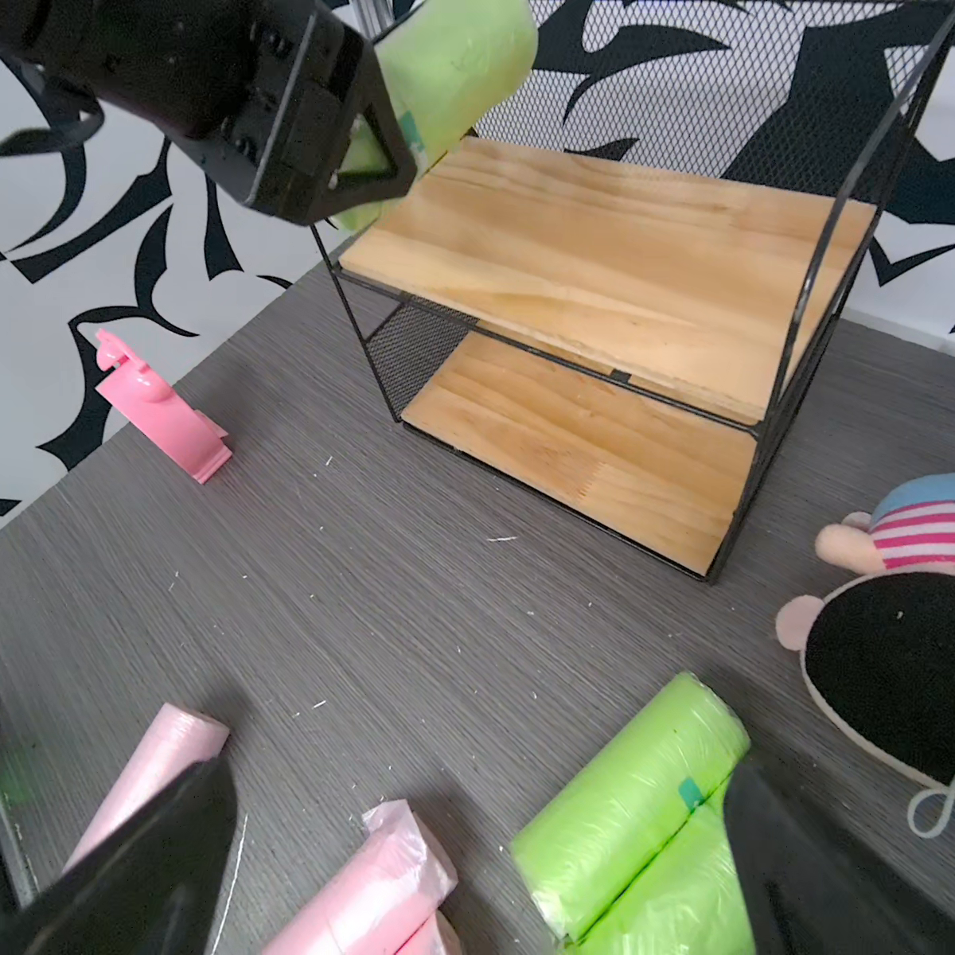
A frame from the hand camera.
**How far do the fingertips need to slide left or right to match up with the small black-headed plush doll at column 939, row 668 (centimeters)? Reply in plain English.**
The lateral shift required before the jaws line up with the small black-headed plush doll at column 939, row 668 is 19.7 centimeters to the right.

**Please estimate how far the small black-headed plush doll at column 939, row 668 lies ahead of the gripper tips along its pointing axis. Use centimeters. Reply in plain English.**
The small black-headed plush doll at column 939, row 668 lies ahead of the gripper tips, along the gripper axis, by 11.5 centimeters.

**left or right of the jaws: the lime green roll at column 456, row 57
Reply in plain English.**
Measured against the claw, the lime green roll at column 456, row 57 lies left.

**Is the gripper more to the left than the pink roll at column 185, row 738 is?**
No.

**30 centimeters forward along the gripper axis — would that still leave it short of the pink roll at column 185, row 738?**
No.

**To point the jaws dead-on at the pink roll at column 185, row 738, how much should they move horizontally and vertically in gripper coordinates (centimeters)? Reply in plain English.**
The alignment correction needed for the pink roll at column 185, row 738 in the gripper frame is 20.1 centimeters to the left and 20.9 centimeters down.

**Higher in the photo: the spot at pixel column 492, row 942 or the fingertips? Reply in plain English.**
In the photo, the fingertips appear higher than the spot at pixel column 492, row 942.

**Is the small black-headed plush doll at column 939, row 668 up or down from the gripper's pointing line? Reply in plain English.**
In the gripper's own frame, the vertical direction toward the small black-headed plush doll at column 939, row 668 is down.

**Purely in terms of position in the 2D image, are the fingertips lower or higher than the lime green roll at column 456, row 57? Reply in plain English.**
In the 2D image, the fingertips appear lower than the lime green roll at column 456, row 57.

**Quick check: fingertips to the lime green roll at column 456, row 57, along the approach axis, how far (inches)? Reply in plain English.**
In the gripper's forward direction, the gap from the tips to the lime green roll at column 456, row 57 measures 9.8 inches.

